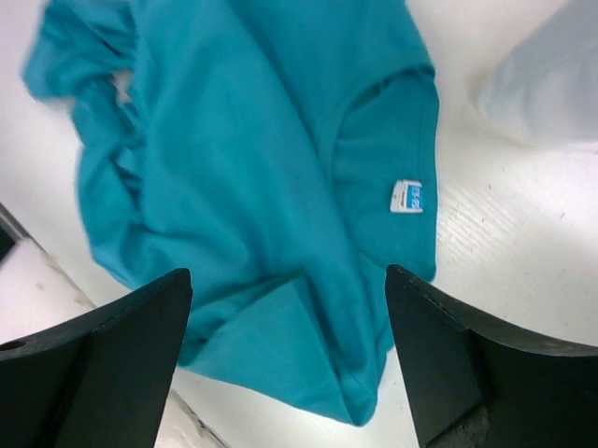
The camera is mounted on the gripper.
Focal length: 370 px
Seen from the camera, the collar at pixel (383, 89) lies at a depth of 30.3 centimeters.
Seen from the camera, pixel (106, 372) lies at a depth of 8.5 centimeters.
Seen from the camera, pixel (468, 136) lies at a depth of 30.6 centimeters.
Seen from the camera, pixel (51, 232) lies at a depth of 36.9 centimeters.
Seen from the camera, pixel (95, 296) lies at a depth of 36.0 centimeters.
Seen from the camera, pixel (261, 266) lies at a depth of 31.5 centimeters.
